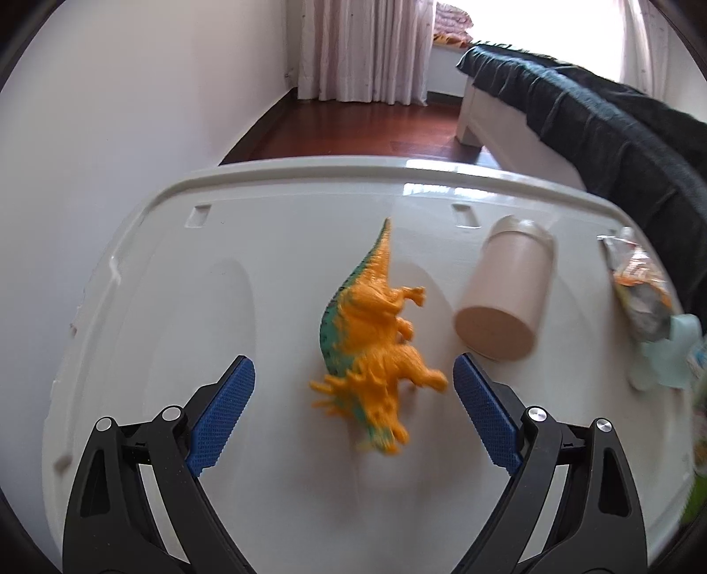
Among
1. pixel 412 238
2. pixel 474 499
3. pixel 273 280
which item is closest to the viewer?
pixel 474 499

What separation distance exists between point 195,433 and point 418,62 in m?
1.852

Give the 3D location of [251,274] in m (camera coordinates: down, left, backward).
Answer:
(-0.008, 0.067, -0.166)

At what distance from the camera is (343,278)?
0.166m

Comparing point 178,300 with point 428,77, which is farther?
point 428,77

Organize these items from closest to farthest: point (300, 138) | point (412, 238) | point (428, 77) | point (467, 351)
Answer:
point (467, 351), point (412, 238), point (300, 138), point (428, 77)

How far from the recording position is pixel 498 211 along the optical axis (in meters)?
0.212

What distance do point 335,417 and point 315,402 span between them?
0.042 feet

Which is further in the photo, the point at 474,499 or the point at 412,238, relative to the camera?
the point at 412,238

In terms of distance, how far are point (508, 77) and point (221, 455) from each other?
36.15 inches

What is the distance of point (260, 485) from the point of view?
3.77 inches

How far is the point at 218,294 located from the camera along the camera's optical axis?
15.7 cm

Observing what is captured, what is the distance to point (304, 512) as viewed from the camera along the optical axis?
90mm

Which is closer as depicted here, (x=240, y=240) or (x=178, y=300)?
(x=178, y=300)

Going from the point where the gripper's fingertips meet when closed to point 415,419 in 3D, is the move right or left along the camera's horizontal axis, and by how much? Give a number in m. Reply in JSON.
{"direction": "right", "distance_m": 0.029}

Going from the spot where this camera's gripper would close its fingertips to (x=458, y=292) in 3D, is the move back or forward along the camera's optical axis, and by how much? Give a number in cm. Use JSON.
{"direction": "forward", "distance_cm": 3.2}

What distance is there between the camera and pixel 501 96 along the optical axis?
0.552m

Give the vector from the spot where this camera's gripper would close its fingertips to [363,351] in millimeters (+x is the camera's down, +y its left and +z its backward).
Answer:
(-8, -3, 19)

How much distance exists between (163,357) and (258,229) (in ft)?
0.371

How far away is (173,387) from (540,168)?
2.647 feet

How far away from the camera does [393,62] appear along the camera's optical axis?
1168 millimetres

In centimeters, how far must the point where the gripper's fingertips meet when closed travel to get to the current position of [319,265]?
6.7

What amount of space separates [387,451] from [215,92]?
1.008 meters

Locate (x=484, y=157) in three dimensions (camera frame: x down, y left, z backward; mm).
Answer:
(-595, -589, -1046)

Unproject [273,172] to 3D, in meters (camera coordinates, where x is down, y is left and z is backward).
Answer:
(-0.107, 0.077, -0.230)

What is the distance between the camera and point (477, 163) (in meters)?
1.001

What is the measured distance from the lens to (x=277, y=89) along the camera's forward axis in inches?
46.07
